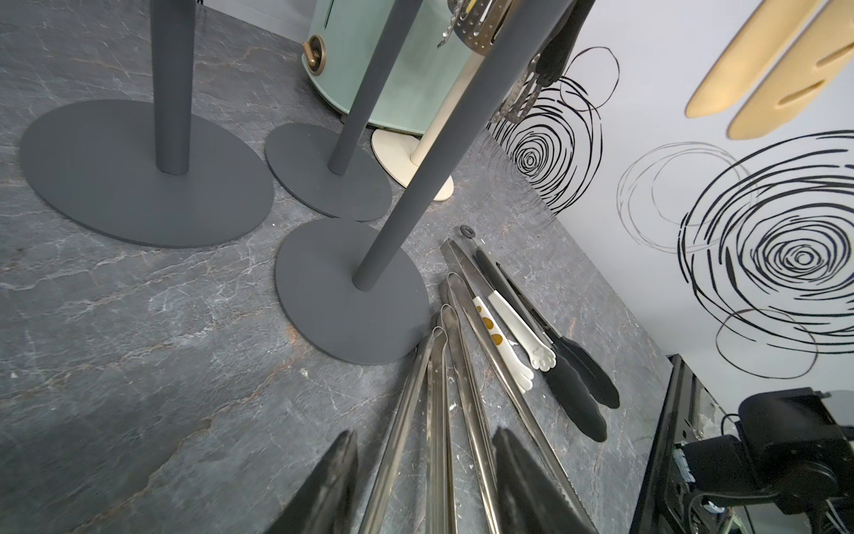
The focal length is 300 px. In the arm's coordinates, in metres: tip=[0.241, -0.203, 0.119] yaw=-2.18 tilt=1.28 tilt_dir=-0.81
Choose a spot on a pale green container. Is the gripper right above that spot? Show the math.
Pale green container: at (348, 23)
Going straight down, the gripper lands at: (311, 493)
Gap right in the picture ≈ -0.089 m (measured in the arm's xy plane; from this camera angle, the point appears right of the landing spot)
Gap up in the picture ≈ 0.381 m
Picture right, in the arm's axes = (cos(yaw), sin(yaw)) = (cos(-2.18), sin(-2.18)) = (-0.572, -0.820)
Picture up, in the arm's axes = (-sin(yaw), cos(yaw)) = (0.820, -0.572)
Move = gap right × picture right + gap up × picture up = -0.089 × (-0.572, -0.820) + 0.381 × (0.820, -0.572) = (0.363, -0.145) m
Goal = tip + move = (0.241, -0.203) + (0.363, -0.145) = (0.604, -0.348) m
Distance to move = √(0.363² + (-0.145)²) = 0.391 m
Lined up (within 0.02 m)? 0.391 ≥ 0.02, so no
